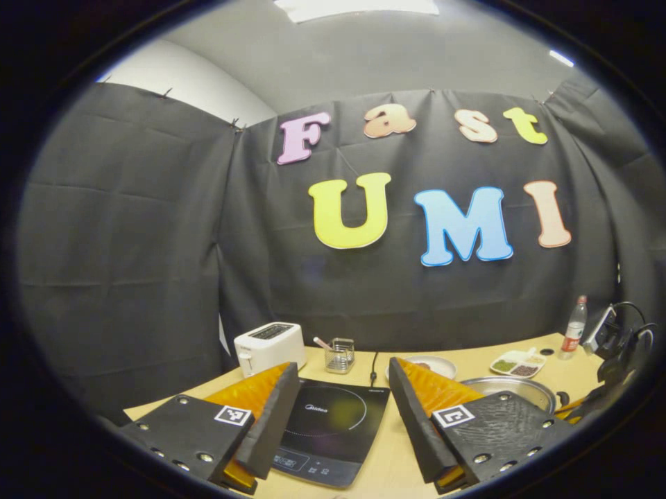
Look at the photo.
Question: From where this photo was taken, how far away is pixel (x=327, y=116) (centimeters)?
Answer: 99.6 cm

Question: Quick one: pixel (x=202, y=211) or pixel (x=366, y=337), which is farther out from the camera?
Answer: pixel (x=202, y=211)

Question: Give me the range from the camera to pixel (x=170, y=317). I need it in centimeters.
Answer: 73.1 cm

